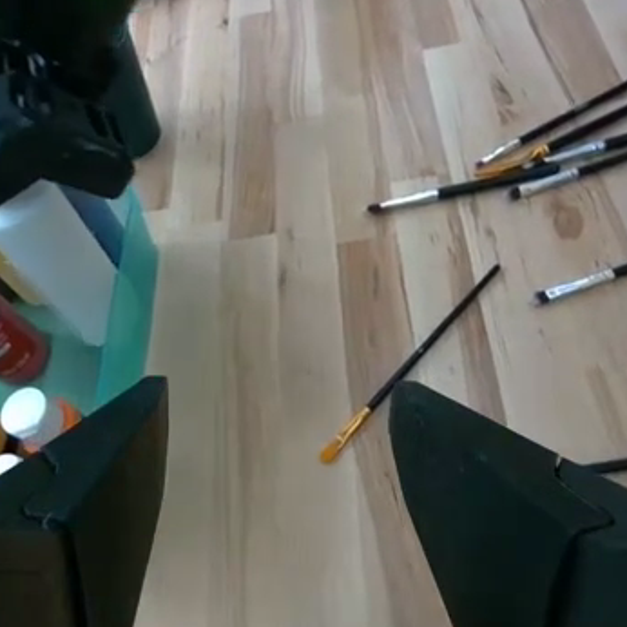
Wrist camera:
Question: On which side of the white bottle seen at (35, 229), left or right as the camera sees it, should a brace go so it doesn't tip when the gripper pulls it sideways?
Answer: right

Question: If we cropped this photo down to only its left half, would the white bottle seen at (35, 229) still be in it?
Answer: yes

